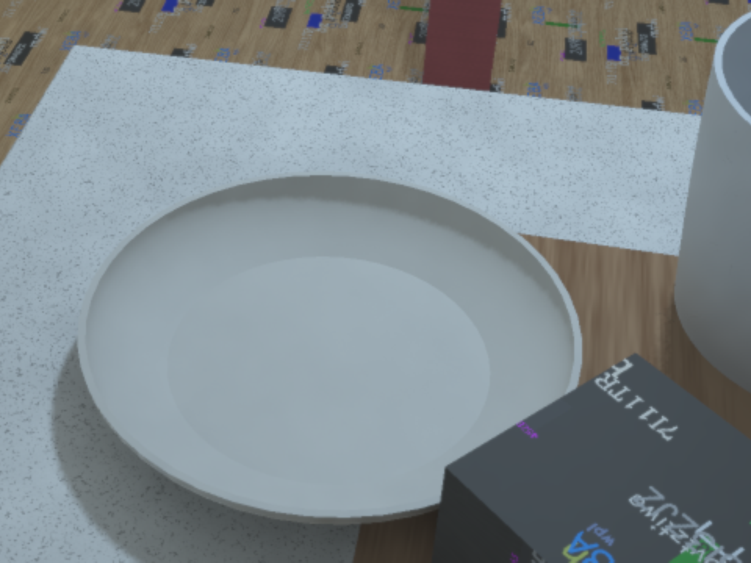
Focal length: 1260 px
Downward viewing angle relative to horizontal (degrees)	41
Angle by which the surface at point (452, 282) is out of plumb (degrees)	68
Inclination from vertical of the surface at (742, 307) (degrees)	6
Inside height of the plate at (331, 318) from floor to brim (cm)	2.1
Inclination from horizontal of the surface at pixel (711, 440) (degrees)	0
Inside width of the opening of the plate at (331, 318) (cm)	17.7
